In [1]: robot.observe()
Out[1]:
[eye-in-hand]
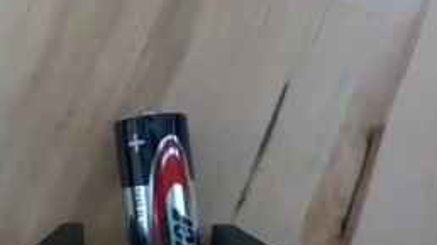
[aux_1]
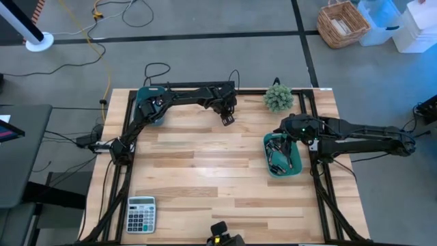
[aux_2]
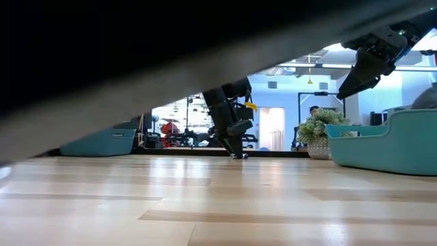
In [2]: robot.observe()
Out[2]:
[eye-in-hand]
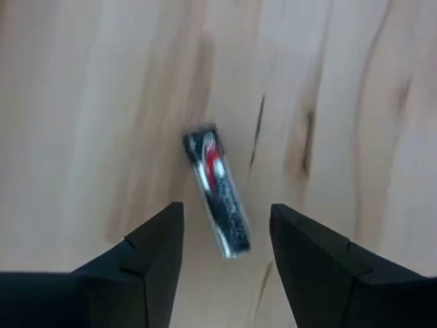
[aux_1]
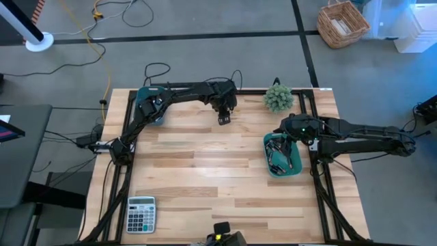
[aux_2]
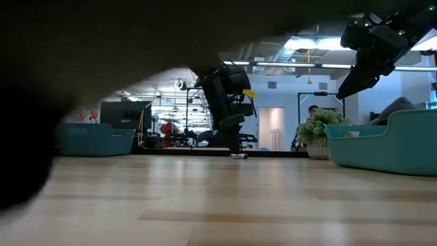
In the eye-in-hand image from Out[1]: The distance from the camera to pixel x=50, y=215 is 106 mm.
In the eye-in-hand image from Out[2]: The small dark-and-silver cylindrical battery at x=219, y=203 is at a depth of 110 mm.
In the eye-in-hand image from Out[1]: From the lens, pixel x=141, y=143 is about 101 mm away.
